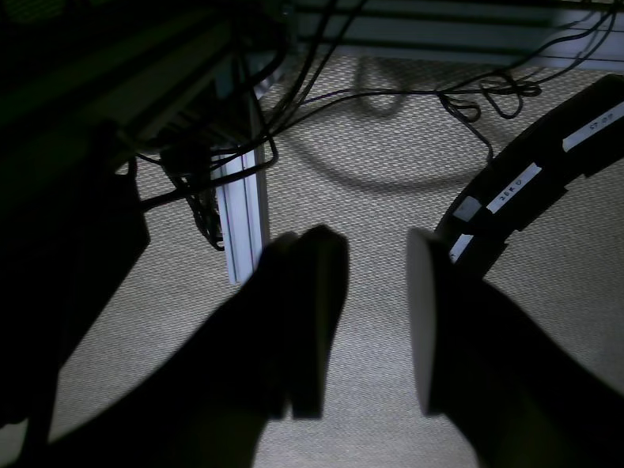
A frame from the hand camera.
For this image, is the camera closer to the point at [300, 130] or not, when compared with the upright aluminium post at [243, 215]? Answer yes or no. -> No
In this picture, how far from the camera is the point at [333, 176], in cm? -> About 69.5cm from the camera.
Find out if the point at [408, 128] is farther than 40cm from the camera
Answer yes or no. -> Yes
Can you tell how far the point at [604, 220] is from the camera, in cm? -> Around 67.5cm.
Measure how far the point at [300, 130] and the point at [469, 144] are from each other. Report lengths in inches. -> Roughly 10.1in.
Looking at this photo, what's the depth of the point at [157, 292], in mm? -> Depth: 772mm.
